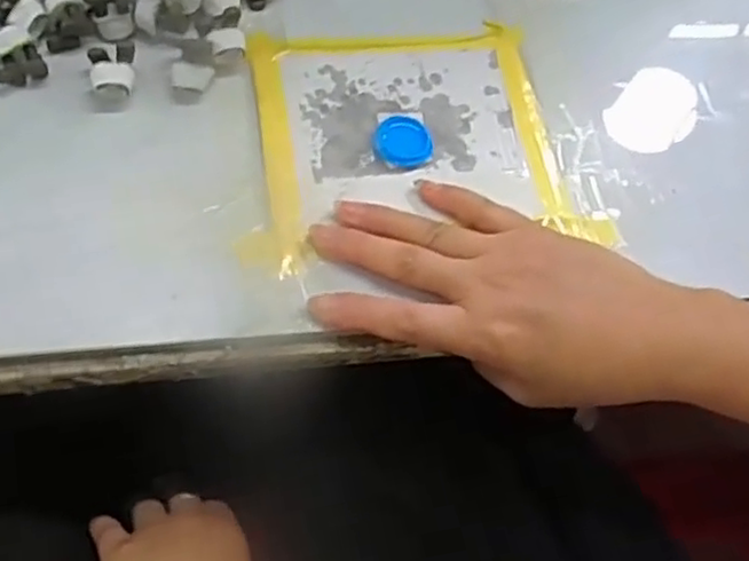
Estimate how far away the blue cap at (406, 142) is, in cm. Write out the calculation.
Endpoints: (371, 142), (433, 142)
Actual size ~ 3.1 cm
Apparent size = 433 - 371 = 62 px
Focal length ~ 750 px
Distance from the camera = focal length * actual size / apparent size = 750 * 3.1 / 62 = 37.5 cm
